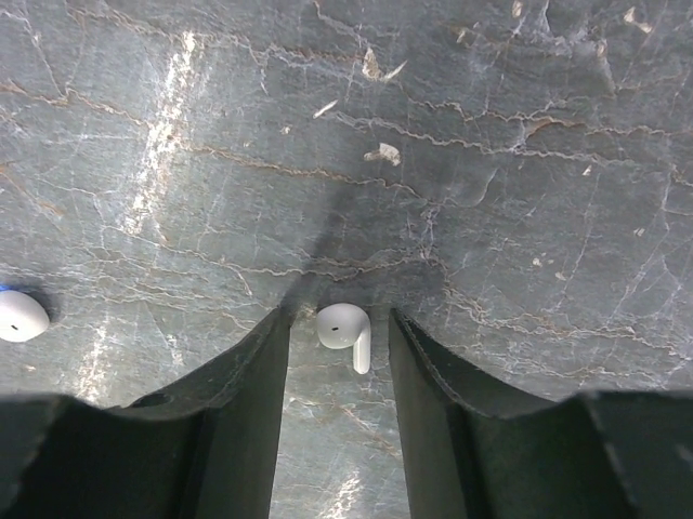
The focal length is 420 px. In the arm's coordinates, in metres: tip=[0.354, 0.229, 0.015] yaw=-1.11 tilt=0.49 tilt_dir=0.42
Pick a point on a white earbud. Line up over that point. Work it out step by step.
White earbud: pixel (342, 323)
Where the gripper would land: (339, 319)
Error right in the picture ≈ 0.001 m
Error up in the picture ≈ 0.000 m
Picture right, in the arm's axes = (cos(yaw), sin(yaw)) = (cos(-1.11), sin(-1.11)) = (0.445, -0.896)
Picture up, in the arm's axes = (-sin(yaw), cos(yaw)) = (0.896, 0.445)
Move = error right · picture right + error up · picture up = 0.001 · (0.445, -0.896) + 0.000 · (0.896, 0.445) = (0.000, -0.001) m
Target = tip + move = (0.354, 0.229) + (0.000, -0.001) = (0.354, 0.228) m
Length of the move = √(0.000² + (-0.001)²) = 0.001 m
Lined up to begin with (within 0.02 m)? 0.001 < 0.02, so yes
